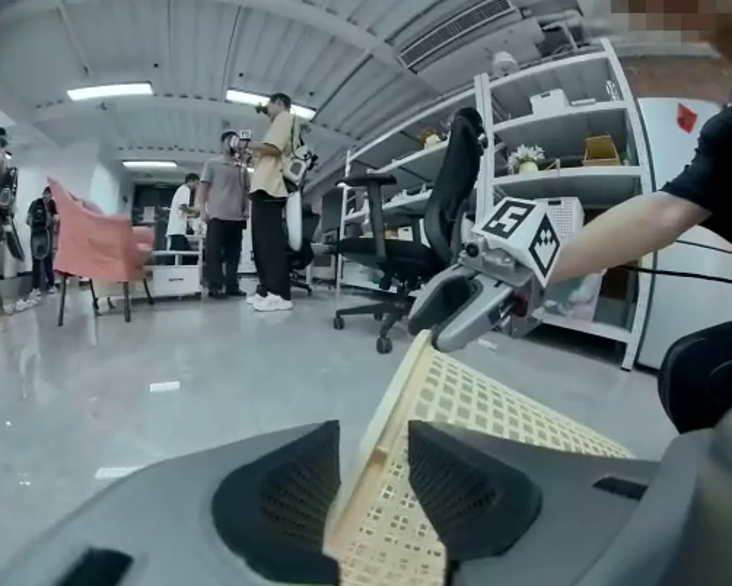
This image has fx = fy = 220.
Can you see whether the spot at (x=228, y=296) or the spot at (x=245, y=398) is farther from the camera? Answer in a sentence. -> Comparing the spot at (x=228, y=296) with the spot at (x=245, y=398), the object at greater depth is the spot at (x=228, y=296).
In terms of distance to the camera, which is greater: the spot at (x=448, y=330) or the spot at (x=553, y=391)? Answer in a sentence. -> When the spot at (x=448, y=330) and the spot at (x=553, y=391) are compared by camera distance, the farther is the spot at (x=553, y=391).
How much distance separates the camera from the spot at (x=328, y=130) (inches)? Answer in a sentence. -> The estimated depth of the spot at (x=328, y=130) from the camera is 141 inches.
For this image, determine the depth of the spot at (x=276, y=392). (in inches) Answer in a sentence. -> The spot at (x=276, y=392) is at a depth of 20 inches.
What depth does the camera see the spot at (x=225, y=229) at (inches)? Answer in a sentence. -> The spot at (x=225, y=229) sits 76 inches from the camera.
If you stretched a string from the spot at (x=225, y=229) straight to the spot at (x=553, y=391), how long would it be (inches)? Answer in a sentence. -> The Euclidean distance from the spot at (x=225, y=229) to the spot at (x=553, y=391) measures 102 inches.
If you measured straight from the spot at (x=228, y=296) to the spot at (x=276, y=392) with a ruler, what would you get (inches)? Answer in a sentence. -> The distance from the spot at (x=228, y=296) to the spot at (x=276, y=392) is 75 inches.
